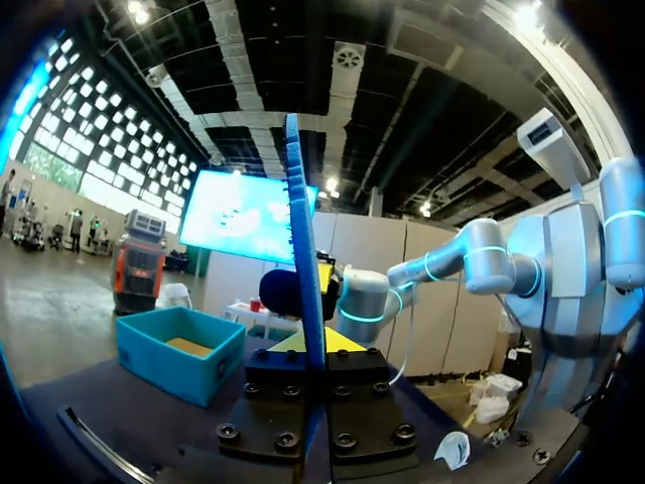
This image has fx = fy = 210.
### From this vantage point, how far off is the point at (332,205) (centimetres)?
723.9cm

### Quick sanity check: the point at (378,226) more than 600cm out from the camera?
no

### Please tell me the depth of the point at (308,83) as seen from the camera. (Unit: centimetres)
375.3cm

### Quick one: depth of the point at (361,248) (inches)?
90.5in

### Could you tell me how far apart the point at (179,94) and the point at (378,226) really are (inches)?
251.1in

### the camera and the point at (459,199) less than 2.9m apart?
no

